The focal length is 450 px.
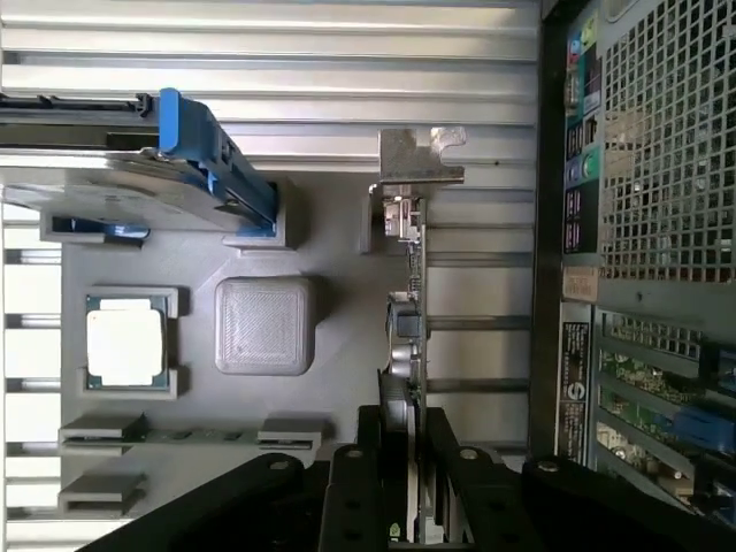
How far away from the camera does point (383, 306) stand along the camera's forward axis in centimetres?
27.2

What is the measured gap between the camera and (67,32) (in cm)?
27.6

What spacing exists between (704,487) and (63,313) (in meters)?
0.320

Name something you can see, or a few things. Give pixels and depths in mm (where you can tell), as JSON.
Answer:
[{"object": "gpu", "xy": [409, 299]}, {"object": "holder", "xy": [339, 378], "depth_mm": 271}, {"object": "narrow memory stick", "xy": [189, 435], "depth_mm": 261}, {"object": "processor chip", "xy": [125, 344], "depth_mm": 253}]

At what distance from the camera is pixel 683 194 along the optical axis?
0.164 meters

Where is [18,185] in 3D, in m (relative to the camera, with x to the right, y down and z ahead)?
(-0.115, -0.032, 0.148)

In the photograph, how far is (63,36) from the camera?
0.276 m

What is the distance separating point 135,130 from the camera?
0.394 ft

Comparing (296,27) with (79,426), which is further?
(296,27)

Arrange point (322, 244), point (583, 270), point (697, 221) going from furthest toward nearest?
point (322, 244)
point (583, 270)
point (697, 221)

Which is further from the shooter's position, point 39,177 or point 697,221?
point 697,221

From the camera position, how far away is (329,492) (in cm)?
8.8

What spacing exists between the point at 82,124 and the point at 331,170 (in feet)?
0.551

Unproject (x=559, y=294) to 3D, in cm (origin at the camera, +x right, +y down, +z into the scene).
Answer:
(11.2, 0.8, 26.2)

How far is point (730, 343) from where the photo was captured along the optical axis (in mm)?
140

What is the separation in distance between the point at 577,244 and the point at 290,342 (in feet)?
0.596

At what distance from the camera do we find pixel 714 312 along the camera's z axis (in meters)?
0.147

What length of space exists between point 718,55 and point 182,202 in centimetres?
19.4
